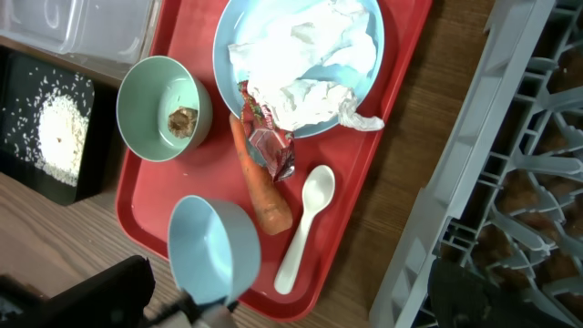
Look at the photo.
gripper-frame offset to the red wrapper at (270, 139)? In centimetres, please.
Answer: In the gripper's frame, the offset from the fingertips to the red wrapper at (270, 139) is 2.1 centimetres left, 3.4 centimetres down and 21.8 centimetres forward.
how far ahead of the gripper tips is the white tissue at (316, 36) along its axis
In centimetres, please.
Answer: About 23.0 centimetres, forward only.
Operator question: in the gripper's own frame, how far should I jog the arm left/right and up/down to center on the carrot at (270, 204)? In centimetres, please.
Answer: The sideways and vertical offset from the gripper's axis to the carrot at (270, 204) is 2.0 centimetres left and 9.5 centimetres down.
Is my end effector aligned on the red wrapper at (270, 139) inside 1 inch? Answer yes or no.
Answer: No
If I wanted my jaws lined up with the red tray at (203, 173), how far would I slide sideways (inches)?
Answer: For the red tray at (203, 173): 4.3 inches left.
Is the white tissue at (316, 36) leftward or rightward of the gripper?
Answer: Pretty sure it's right.
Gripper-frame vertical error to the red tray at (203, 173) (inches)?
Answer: The up/down offset of the red tray at (203, 173) from the tool axis, in the gripper frame, is 3.7 inches down.
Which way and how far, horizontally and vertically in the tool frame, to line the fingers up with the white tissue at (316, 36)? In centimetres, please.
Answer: Move the gripper 2.5 centimetres right and 6.4 centimetres up.
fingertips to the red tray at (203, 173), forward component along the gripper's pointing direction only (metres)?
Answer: Around 0.261 metres forward.
